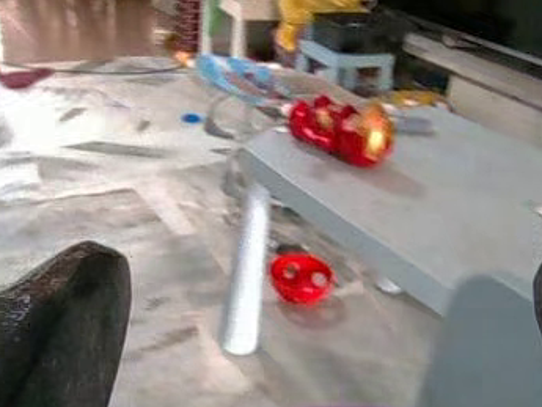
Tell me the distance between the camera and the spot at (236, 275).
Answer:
approximately 46.9 inches
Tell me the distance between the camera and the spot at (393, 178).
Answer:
approximately 40.1 inches
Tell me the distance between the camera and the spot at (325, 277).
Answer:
approximately 57.4 inches
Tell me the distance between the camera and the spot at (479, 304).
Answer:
approximately 19.5 inches
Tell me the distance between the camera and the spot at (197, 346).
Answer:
approximately 51.1 inches
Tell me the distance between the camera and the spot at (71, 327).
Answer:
approximately 3.0 inches
